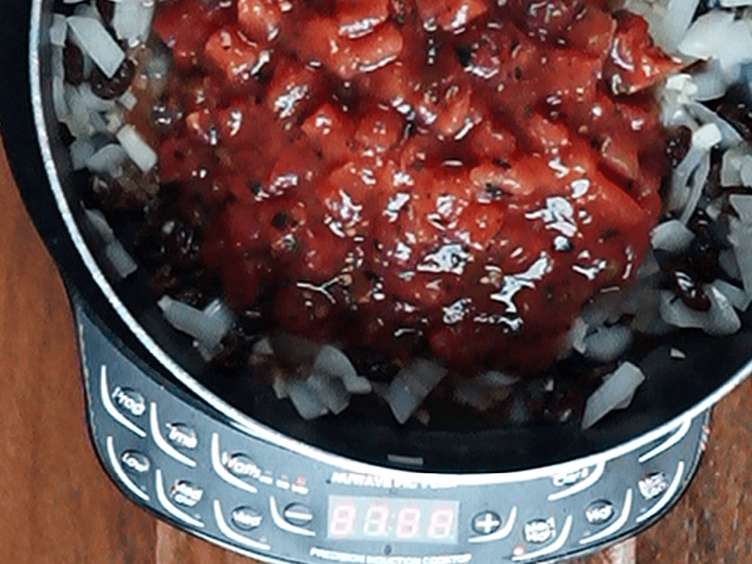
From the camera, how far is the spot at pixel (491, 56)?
approximately 77.8 cm
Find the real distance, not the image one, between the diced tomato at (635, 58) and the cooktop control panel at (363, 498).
approximately 18.2 cm
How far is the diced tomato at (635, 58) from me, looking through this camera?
approximately 78.8 cm
